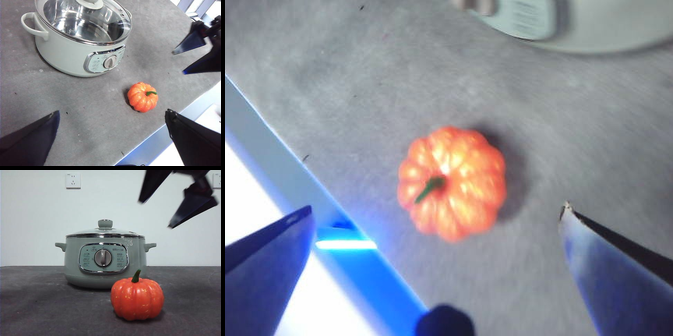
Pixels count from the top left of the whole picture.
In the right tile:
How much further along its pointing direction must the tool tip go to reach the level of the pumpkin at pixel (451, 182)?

In the pointing direction, the distance still to close between the jaws and the pumpkin at pixel (451, 182) is 11 cm.

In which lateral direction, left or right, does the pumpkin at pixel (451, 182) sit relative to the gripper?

To grasp the pumpkin at pixel (451, 182), the jaws have to slide right.

